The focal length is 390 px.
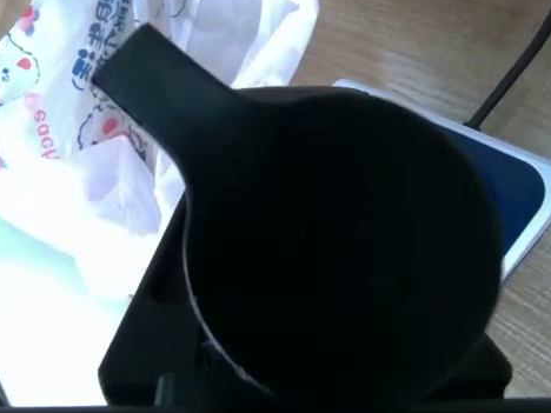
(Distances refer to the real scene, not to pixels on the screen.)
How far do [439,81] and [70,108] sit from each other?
32.5cm

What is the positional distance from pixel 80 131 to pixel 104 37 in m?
0.094

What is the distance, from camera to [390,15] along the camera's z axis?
23.4 cm

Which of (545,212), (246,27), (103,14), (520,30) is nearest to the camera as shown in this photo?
(545,212)

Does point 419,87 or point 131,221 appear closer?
point 419,87

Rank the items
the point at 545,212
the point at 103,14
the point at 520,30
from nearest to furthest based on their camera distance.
the point at 545,212 → the point at 520,30 → the point at 103,14

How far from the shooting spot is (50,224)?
11.31 inches

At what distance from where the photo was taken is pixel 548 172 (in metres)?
0.126

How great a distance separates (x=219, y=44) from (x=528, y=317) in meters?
0.258

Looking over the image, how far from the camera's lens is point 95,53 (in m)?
0.358

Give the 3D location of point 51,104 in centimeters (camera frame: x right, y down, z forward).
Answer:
(-21.1, -9.7, 34.3)

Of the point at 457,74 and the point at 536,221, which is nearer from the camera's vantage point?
the point at 536,221

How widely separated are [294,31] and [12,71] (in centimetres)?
26.4

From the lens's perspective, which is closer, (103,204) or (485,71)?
(485,71)

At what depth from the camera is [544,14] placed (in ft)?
0.645

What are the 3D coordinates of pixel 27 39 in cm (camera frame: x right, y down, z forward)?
(-21.6, -14.6, 31.4)

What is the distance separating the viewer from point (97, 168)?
31.7 cm

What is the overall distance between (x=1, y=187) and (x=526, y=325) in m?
0.344

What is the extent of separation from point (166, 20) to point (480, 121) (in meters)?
0.255

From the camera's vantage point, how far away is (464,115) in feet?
0.678

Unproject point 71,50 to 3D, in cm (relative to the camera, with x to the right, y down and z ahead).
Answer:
(-19.5, -14.9, 34.8)

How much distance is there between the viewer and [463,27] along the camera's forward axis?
214mm

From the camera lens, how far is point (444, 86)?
0.213 metres
